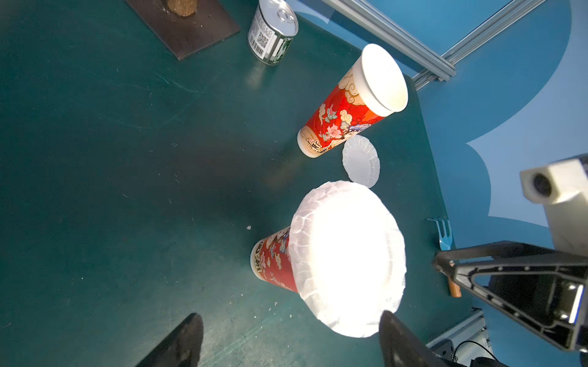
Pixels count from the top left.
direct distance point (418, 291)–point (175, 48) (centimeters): 64
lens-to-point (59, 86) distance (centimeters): 23
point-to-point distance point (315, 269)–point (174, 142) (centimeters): 25
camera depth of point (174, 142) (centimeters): 28
